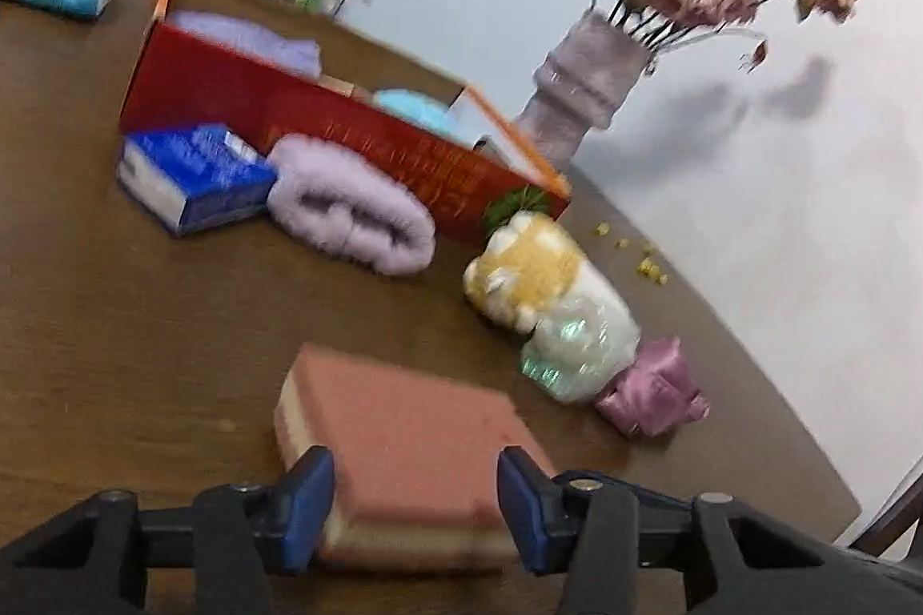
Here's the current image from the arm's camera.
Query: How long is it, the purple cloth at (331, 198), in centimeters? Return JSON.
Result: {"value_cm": 9.8}
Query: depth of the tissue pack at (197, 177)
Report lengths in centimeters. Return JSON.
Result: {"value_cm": 25.7}
